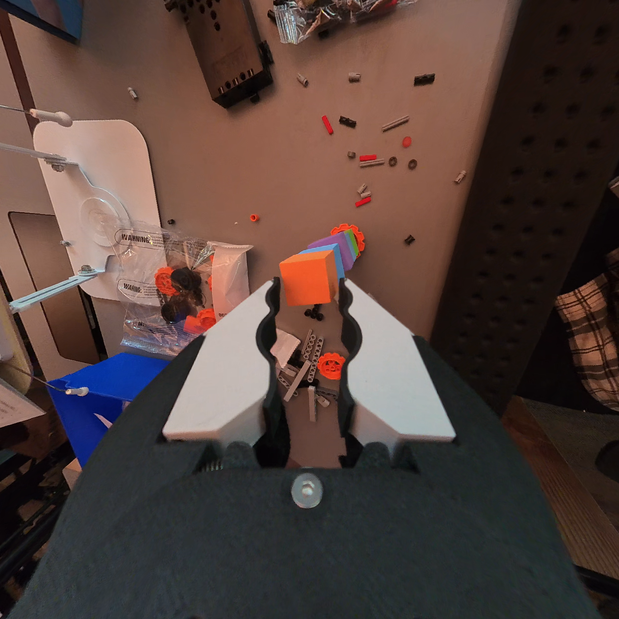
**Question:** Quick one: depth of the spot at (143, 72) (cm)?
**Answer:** I'd say 27.3 centimeters.

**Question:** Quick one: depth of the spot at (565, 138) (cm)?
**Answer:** I'd say 20.1 centimeters.

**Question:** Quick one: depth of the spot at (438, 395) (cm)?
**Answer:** I'd say 7.2 centimeters.

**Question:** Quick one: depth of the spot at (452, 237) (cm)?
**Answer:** I'd say 26.2 centimeters.

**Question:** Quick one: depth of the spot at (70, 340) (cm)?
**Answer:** I'd say 45.8 centimeters.

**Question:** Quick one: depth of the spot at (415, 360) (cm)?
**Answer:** I'd say 8.3 centimeters.

